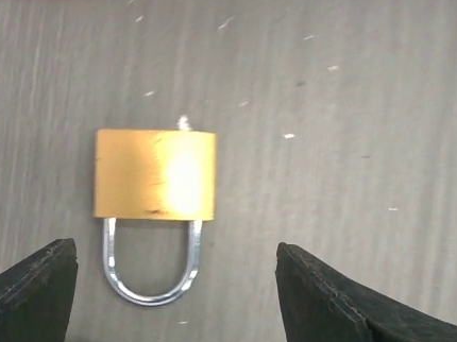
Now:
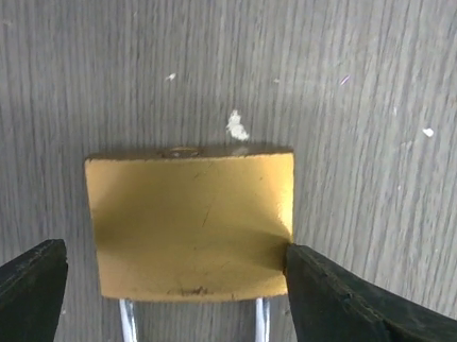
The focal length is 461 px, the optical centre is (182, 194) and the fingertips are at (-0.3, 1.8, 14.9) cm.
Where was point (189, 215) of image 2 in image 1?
[154, 163]
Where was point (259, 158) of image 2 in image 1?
[196, 133]
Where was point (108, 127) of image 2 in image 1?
[110, 118]
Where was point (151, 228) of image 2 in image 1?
[131, 170]
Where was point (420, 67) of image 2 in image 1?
[282, 100]
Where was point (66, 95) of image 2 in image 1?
[88, 98]
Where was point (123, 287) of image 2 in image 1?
[109, 210]
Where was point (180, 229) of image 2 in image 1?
[148, 171]
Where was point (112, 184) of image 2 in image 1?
[111, 144]
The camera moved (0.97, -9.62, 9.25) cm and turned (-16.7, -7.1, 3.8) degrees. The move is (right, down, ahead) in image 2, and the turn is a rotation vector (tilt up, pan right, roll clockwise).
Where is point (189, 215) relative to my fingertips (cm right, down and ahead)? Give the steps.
In image 1: (154, 163)
Lens distortion: small
With the camera's turn undone = (154, 163) rotated by (16.7, 7.1, -3.8) degrees = (205, 21)
Disparity in y = 21 − 215 = -194 px
Pixels from centre = 21 − 194 = -173 px
Depth = (focal length × move down − pixels from centre × move ahead) / disparity = (461 × (-9.62) − (-173) × 9.25) / (-194) = (-4434.82 − (-1600.25)) / (-194) = -2834.57 / (-194) = 14.6 cm
Right of the camera = (x − centre x) × depth / focal length = (189 − 182) × 14.6 / 461 = 0.2 cm
Down from the camera = (y − centre y) × depth / focal length = (215 − 194) × 14.6 / 461 = 0.7 cm
Offset = (right, down, depth) − fingertips = (0.2, 0.7, 14.6) − (-0.3, 1.8, 14.9) = (0.5, -1.1, -0.3) cm
Between the fingers? maybe
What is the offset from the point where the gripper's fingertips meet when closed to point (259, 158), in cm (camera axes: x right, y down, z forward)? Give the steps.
In image 1: (196, 133)
Lens distortion: small
With the camera's turn undone = (196, 133) rotated by (16.7, 7.1, -3.8) degrees = (249, -18)
Disparity in y = -18 − 158 = -176 px
Pixels from centre = -18 − 194 = -212 px
Depth = (focal length × move down − pixels from centre × move ahead) / disparity = (461 × (-9.62) − (-212) × 9.25) / (-176) = (-4434.82 − (-1961)) / (-176) = -2473.82 / (-176) = 14.1 cm
Right of the camera = (x − centre x) × depth / focal length = (259 − 182) × 14.1 / 461 = 2.4 cm
Down from the camera = (y − centre y) × depth / focal length = (158 − 194) × 14.1 / 461 = -1.1 cm
Offset = (right, down, depth) − fingertips = (2.4, -1.1, 14.1) − (-0.3, 1.8, 14.9) = (2.7, -2.9, -0.8) cm
Between the fingers? no
